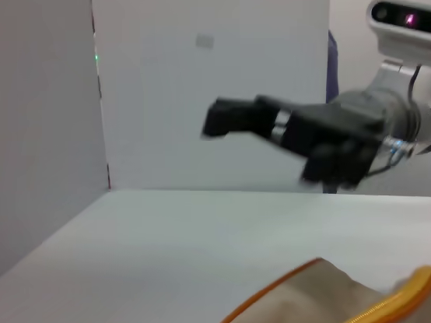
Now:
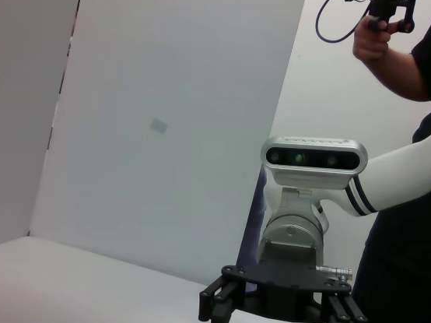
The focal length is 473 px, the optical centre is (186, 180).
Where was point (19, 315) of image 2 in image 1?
[134, 271]
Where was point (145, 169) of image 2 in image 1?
[204, 92]
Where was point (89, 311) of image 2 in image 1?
[196, 250]
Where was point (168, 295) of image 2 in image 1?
[265, 212]
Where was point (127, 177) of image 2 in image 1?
[187, 105]
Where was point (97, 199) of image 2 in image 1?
[164, 137]
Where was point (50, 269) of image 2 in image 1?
[144, 218]
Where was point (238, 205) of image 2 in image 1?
[312, 101]
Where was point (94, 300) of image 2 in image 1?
[196, 237]
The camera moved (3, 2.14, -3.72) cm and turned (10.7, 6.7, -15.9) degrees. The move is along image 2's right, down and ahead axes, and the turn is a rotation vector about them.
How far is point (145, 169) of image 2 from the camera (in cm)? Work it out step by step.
Match in image 1: (204, 92)
Lens distortion: small
Without the rotation = (204, 92) rotated by (-10.7, -6.7, 15.9) degrees = (160, 181)
Shift in x = 160 - 145 = 15 px
Pixels from centre = 160 - 186 = -26 px
Depth = (focal length * move right - pixels from centre * move ahead) / shift = (473 * 3 - (-26) * (-3.72)) / 15 = (1419 - 96.72) / 15 = 1322.28 / 15 = 88.2 cm
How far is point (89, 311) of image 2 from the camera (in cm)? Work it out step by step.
Match in image 1: (196, 250)
Lens distortion: small
Without the rotation = (196, 250) rotated by (-10.7, -6.7, 15.9) degrees = (107, 336)
Shift in y = 336 - 311 = 25 px
Pixels from centre = 336 - 180 = 156 px
Depth = (focal length * move down - pixels from centre * move ahead) / shift = (473 * 2.14 - 156 * (-3.72)) / 25 = (1012.22 - (-580.32)) / 25 = 1592.54 / 25 = 63.7 cm
